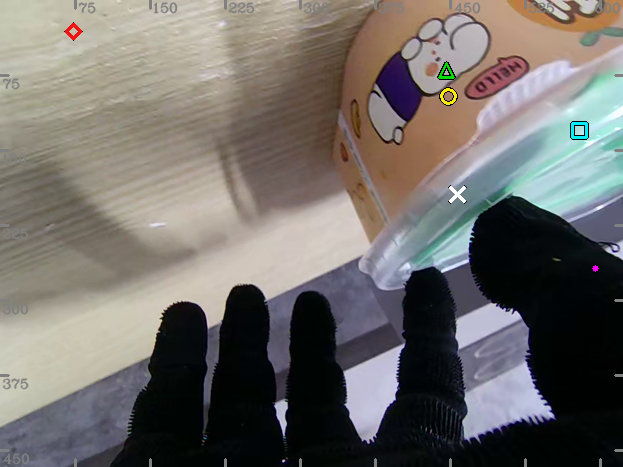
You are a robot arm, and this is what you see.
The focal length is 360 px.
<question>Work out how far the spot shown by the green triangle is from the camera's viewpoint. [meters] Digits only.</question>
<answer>0.084</answer>
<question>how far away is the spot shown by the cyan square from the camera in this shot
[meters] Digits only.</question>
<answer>0.077</answer>
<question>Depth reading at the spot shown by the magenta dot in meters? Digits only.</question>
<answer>0.061</answer>
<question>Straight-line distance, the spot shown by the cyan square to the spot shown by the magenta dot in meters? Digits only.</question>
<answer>0.035</answer>
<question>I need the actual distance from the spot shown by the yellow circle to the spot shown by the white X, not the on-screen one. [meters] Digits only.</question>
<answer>0.024</answer>
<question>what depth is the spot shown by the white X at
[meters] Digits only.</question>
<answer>0.084</answer>
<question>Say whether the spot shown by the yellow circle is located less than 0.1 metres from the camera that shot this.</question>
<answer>yes</answer>
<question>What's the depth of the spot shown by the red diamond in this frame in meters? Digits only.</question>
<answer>0.070</answer>
